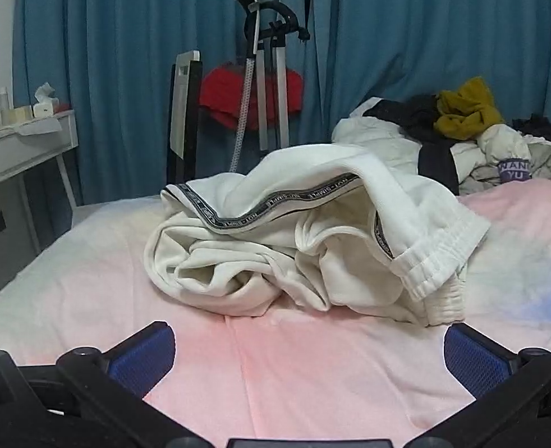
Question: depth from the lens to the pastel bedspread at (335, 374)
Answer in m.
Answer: 0.357 m

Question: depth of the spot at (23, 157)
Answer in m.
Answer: 1.363 m

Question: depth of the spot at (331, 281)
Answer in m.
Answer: 0.422 m

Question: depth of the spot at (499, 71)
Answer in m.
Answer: 1.490 m

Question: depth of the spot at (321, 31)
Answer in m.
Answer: 1.527 m

